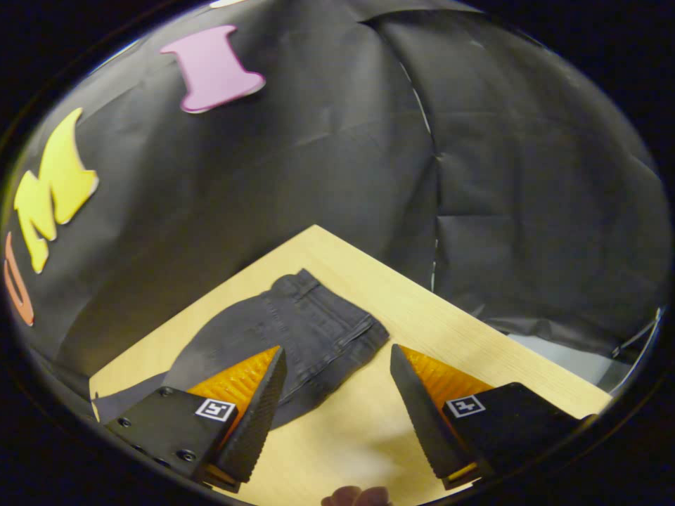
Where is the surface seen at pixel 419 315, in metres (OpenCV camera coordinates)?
(0.087, 0.075, 0.220)

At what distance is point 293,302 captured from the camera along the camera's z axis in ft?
0.972

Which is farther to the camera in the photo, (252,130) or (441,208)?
(441,208)

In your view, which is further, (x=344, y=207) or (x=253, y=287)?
(x=344, y=207)

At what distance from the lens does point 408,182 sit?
51.6 cm

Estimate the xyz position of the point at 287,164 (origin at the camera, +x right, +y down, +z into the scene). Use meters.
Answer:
(-0.100, -0.202, 0.414)

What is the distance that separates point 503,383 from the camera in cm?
12.3

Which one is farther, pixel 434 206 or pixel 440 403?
pixel 434 206

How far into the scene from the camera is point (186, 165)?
30.8 centimetres

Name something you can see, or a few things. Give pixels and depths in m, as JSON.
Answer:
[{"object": "tabletop", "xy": [446, 316], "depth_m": 0.206}]

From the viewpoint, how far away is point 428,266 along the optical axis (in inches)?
30.33

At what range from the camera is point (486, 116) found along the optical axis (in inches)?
14.57

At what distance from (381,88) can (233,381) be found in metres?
0.622

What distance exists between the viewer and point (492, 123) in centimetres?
37.4

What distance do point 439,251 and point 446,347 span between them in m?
0.620

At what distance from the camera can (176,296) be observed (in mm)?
417

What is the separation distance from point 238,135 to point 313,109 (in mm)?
165

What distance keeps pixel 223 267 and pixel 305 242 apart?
7.75 inches
